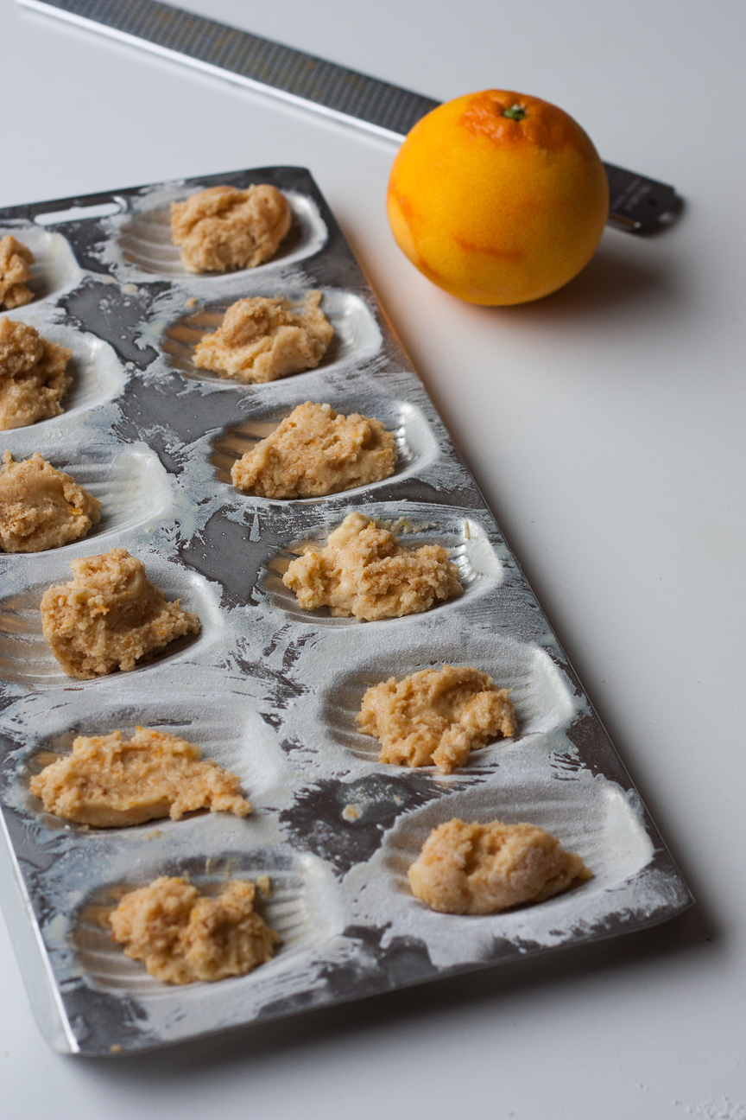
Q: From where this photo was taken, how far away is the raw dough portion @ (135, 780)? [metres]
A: It's 0.439 metres away.
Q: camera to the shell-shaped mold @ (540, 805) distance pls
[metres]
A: Around 0.446 metres.
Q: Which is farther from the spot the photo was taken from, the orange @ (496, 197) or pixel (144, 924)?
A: The orange @ (496, 197) is further.
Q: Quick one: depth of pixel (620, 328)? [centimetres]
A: Its depth is about 59.9 centimetres.
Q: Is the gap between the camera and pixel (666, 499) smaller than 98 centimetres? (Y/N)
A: Y
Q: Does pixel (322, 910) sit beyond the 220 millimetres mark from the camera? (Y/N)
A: Y
